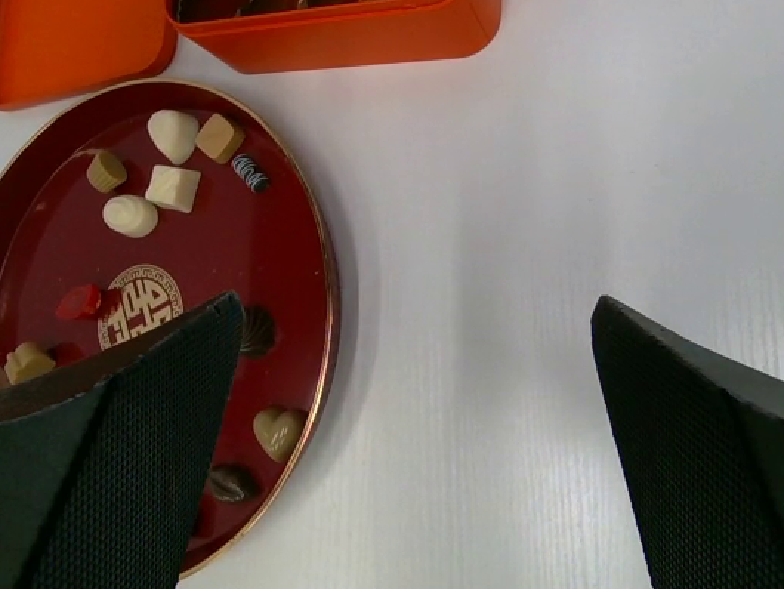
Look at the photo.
Turning the image 90 degrees clockwise, in which half would the red plate at (39, 227) land, top or bottom?
Top
Suppose someone pokes the red plate at (39, 227) so it slides right in the picture; does it go away from the centre or toward the centre of the frame?
Toward the centre
